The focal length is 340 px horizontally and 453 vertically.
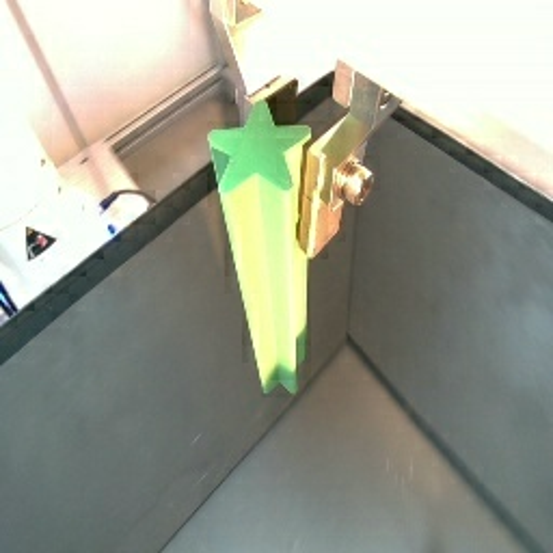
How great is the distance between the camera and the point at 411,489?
14.24 inches

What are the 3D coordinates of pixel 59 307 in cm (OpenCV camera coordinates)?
(-20.4, 2.1, 32.5)

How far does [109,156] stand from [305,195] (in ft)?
2.140

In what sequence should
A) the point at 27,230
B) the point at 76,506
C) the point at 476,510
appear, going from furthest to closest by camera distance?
the point at 27,230 > the point at 476,510 > the point at 76,506

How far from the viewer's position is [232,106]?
2.704 feet

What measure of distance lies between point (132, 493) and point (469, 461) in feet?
1.145

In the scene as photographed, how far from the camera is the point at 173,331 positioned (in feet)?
1.138

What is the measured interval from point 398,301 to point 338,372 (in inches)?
3.93

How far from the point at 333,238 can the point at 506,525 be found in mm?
287

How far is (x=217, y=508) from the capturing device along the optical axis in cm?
37.2

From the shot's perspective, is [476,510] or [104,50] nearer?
[476,510]

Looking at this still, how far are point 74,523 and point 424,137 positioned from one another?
474mm

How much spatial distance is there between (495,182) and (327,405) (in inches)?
10.19

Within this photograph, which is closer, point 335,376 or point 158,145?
point 335,376

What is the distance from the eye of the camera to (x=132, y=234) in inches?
14.59

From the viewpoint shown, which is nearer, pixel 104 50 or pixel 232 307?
pixel 232 307

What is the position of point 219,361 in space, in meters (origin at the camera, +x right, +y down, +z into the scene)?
(-0.055, 0.068, 0.369)

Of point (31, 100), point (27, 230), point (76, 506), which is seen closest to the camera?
point (76, 506)

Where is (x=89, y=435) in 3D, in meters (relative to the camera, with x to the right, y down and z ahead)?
(-0.171, 0.112, 0.319)

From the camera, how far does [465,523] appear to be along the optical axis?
0.343m

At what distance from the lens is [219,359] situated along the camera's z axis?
0.368 meters

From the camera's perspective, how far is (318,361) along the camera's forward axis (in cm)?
42.5

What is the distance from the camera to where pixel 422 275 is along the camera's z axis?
0.384 m
